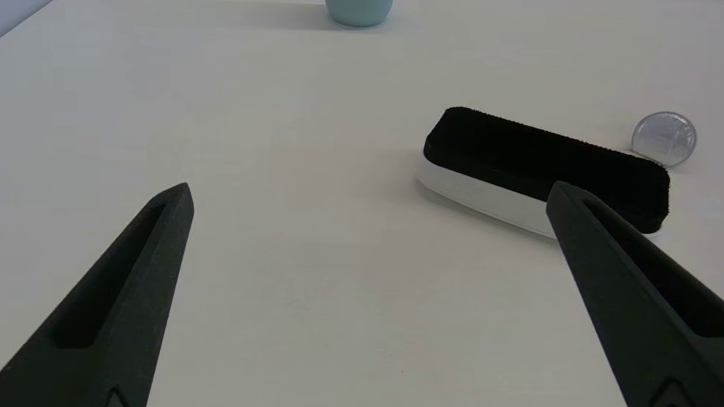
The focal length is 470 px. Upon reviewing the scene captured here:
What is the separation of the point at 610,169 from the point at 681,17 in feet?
1.368

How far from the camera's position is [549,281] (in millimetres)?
236

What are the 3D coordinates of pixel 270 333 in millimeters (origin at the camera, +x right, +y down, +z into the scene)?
(-40, 57, 203)

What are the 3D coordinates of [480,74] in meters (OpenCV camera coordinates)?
(0.101, -0.111, 0.414)

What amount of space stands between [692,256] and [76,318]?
11.28 inches

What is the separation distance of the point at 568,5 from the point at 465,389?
0.528 metres

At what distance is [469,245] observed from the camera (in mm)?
252

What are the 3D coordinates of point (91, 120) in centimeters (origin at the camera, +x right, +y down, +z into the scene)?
(-19.2, -5.9, 32.7)

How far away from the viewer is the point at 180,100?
0.355 meters

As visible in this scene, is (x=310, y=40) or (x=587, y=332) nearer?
(x=587, y=332)

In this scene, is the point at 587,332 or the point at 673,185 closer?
the point at 587,332

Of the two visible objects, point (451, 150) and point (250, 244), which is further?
point (451, 150)

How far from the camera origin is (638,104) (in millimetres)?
384

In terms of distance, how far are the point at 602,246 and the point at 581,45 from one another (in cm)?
44.3

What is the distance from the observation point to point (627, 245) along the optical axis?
3.82 inches

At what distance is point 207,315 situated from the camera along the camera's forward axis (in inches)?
8.23

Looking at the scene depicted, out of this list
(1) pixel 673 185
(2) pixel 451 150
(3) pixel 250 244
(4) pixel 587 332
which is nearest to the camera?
(4) pixel 587 332

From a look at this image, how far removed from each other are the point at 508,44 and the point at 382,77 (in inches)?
5.96

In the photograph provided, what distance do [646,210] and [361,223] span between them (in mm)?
142

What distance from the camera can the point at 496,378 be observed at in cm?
19.4

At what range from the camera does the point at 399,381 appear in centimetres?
19.0

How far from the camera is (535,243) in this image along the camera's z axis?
10.06 inches

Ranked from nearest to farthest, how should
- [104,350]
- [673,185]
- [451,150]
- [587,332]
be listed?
[104,350]
[587,332]
[451,150]
[673,185]
